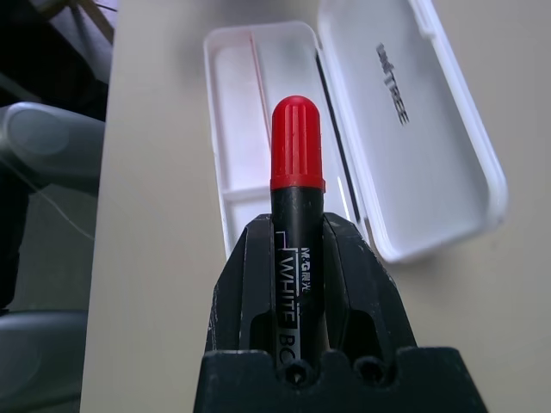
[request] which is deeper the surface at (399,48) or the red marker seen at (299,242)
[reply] the surface at (399,48)
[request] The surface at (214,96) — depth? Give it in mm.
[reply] 252 mm
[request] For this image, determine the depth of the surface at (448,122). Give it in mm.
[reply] 150 mm
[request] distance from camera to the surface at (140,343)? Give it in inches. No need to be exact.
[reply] 8 in
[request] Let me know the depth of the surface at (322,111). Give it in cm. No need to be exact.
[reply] 25 cm
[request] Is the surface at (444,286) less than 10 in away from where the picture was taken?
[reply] yep
